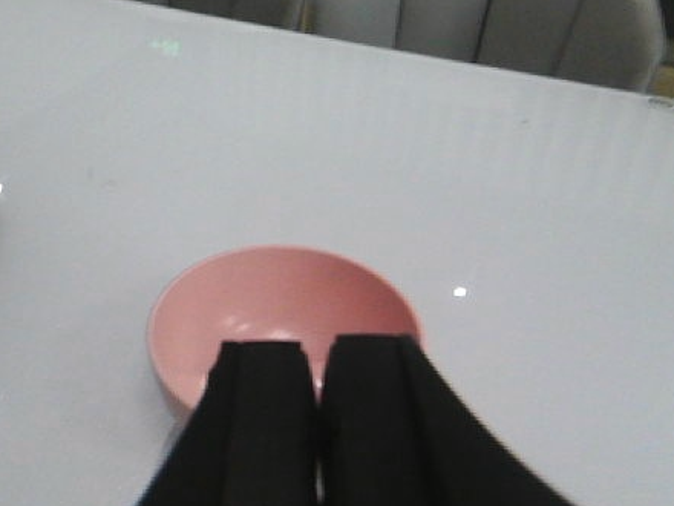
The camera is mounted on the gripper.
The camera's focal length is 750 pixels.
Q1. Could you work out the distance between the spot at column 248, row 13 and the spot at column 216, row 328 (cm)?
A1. 80.4 centimeters

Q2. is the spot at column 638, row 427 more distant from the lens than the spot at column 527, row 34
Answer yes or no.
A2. no

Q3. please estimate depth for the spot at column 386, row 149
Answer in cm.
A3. 66.5 centimeters

